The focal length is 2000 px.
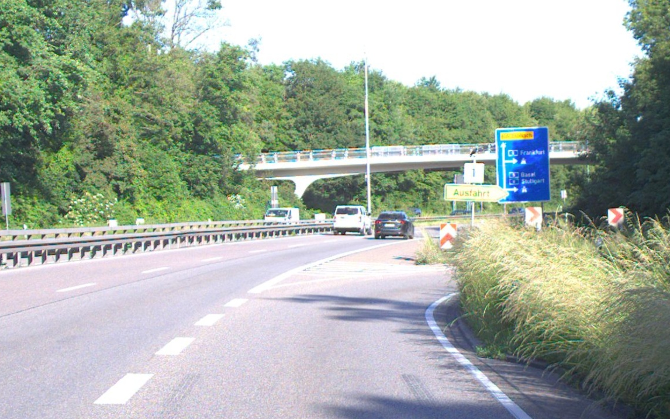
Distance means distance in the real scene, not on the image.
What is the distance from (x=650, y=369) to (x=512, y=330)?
11.1m

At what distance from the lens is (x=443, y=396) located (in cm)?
1681

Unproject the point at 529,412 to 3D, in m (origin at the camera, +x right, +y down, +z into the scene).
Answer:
(1.52, 1.57, 15.65)

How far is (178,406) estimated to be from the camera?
15793 mm

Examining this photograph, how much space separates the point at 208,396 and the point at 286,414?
1480mm

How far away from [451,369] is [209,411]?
471 centimetres

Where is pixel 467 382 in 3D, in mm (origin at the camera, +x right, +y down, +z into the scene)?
(1200, 1563, 18190)

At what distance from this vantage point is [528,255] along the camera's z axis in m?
21.5

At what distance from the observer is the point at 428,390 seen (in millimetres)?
17482

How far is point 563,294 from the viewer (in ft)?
59.9

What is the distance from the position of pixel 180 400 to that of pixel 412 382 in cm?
265

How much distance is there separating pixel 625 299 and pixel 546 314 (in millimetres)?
4452

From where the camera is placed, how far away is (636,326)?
501 inches

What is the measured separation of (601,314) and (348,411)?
2092 millimetres

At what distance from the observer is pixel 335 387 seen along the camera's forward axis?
58.2 ft

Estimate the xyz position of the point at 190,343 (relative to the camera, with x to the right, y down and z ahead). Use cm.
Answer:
(-169, 155, 2329)

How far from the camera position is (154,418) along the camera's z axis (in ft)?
48.6

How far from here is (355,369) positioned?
19616 mm
